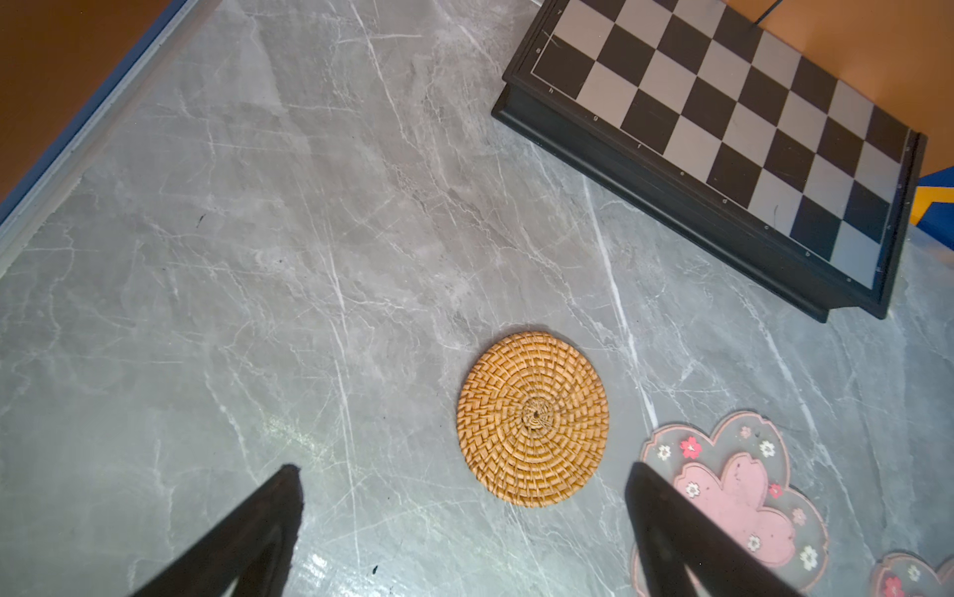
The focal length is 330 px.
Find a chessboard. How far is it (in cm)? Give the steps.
Location: (687, 94)
Opposite edges: (672, 226), (786, 45)
Size in pixels = √((786 − 672)² + (226 − 45)²) = 214 px
Real size ≈ 16.0 cm
Depth = focal length × real size / size in pixels = 330 × 16.0 / 214 = 24.7 cm
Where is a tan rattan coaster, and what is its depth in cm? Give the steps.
Location: (531, 407)
Opposite edges: (476, 363), (590, 477)
Size in pixels = √((590 − 476)² + (477 − 363)²) = 161 px
Real size ≈ 10.7 cm
Depth = focal length × real size / size in pixels = 330 × 10.7 / 161 = 21.9 cm
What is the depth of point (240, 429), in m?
0.210
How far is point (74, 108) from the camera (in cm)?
25.9
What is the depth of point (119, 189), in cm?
22.1
